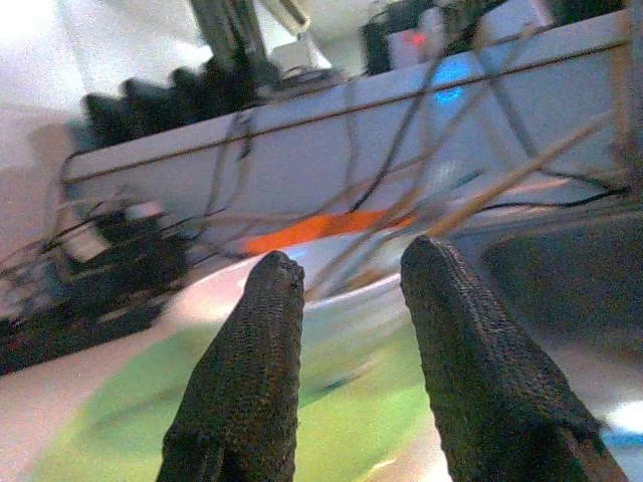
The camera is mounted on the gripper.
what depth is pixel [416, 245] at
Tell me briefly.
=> 97 mm from the camera.
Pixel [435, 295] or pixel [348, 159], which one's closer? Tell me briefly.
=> The nearer one is pixel [435, 295].
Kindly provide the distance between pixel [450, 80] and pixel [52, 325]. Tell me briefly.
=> Just about 571 mm.
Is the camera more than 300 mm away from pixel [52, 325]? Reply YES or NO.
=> YES.
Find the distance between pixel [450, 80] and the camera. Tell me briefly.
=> Depth: 552 mm.
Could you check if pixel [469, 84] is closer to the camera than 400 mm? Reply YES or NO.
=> NO.
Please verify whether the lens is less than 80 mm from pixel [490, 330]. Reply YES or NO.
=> YES.
